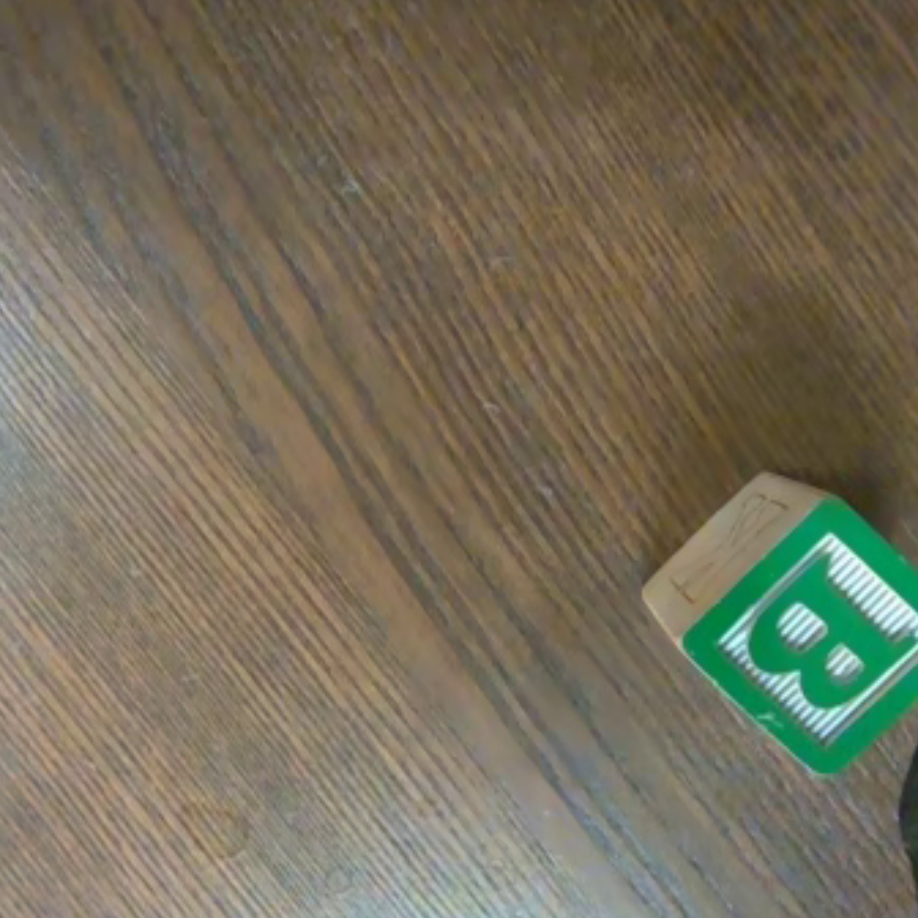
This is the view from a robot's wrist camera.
If the image centre were the origin and the x-axis pointed right, would the cube at x=788, y=599's x value be negative or positive?
(A) positive (B) negative
(A)
Ignoring the half of the frame that the cube at x=788, y=599 is in, which half remains to look at, right or left?
(A) left (B) right
(A)
